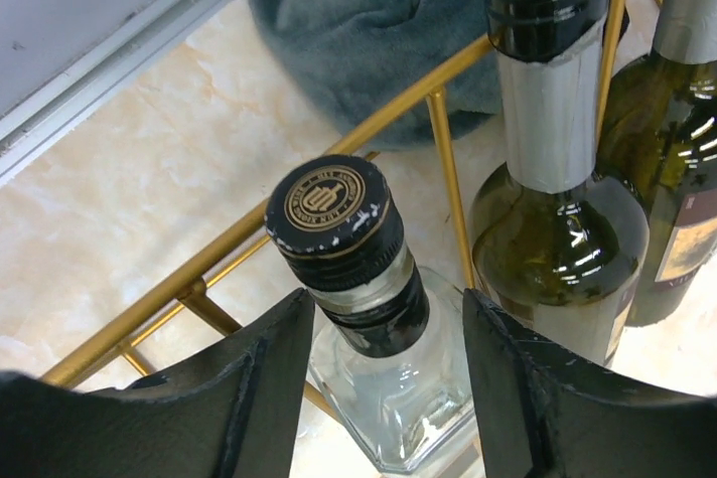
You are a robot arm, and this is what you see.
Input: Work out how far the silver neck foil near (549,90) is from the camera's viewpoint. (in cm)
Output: 11 cm
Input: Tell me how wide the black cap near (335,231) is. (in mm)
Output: 24 mm
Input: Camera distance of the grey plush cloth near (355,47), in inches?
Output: 10 in
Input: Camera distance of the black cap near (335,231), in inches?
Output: 3 in
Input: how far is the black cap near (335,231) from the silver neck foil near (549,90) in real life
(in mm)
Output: 72 mm
